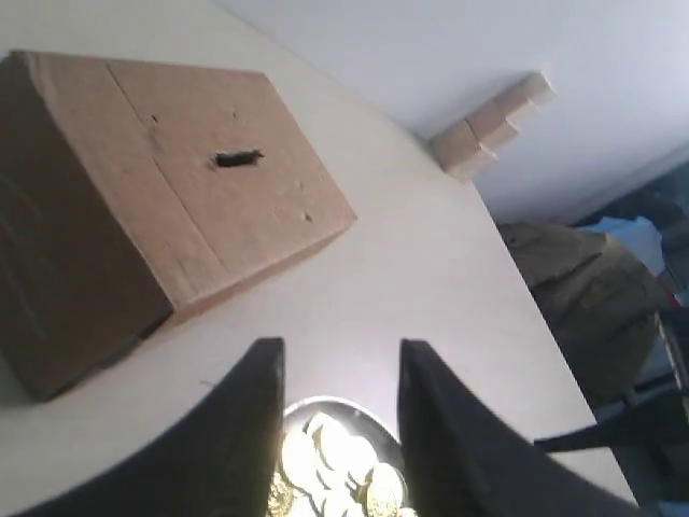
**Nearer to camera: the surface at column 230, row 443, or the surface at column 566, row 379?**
Comparing the surface at column 230, row 443 with the surface at column 566, row 379, the nearer to the camera is the surface at column 230, row 443.

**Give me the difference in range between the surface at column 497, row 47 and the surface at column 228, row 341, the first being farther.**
From the camera, the surface at column 497, row 47 is more distant than the surface at column 228, row 341 by 49.6 cm.

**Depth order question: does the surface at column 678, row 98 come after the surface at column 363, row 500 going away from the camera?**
Yes

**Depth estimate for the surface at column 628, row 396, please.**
In this image, the depth of the surface at column 628, row 396 is roughly 156.5 cm.

